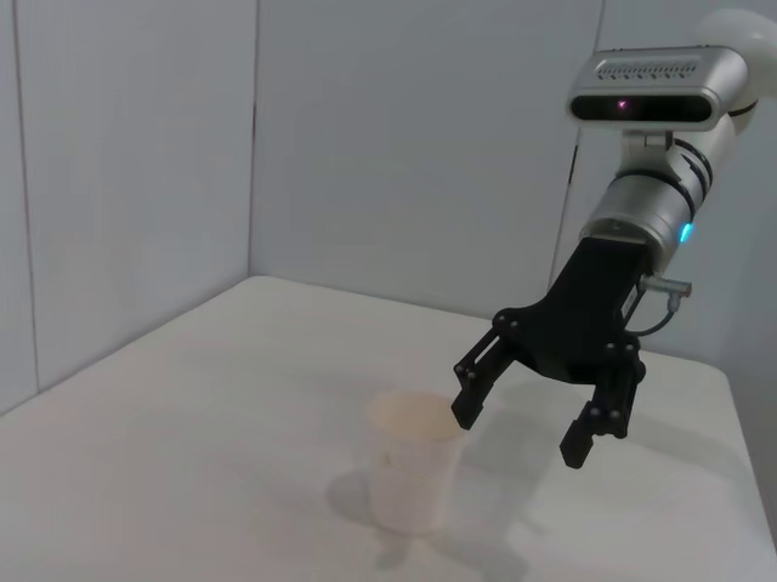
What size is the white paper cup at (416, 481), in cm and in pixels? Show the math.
Actual span: about 9.7 cm
Opposite edges: (416, 392), (416, 534)
Span in the image = 534 - 392 = 142 px
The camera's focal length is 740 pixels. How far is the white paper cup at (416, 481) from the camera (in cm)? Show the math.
Distance from the camera = focal length * actual span / span in the image = 740 * 9.7 / 142 = 50.5 cm
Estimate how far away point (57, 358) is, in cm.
65.2
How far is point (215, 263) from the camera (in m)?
0.894
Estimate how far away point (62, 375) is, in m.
0.662
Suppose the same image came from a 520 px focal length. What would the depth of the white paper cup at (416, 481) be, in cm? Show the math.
Distance from the camera = focal length * actual span / span in the image = 520 * 9.7 / 142 = 35.5 cm
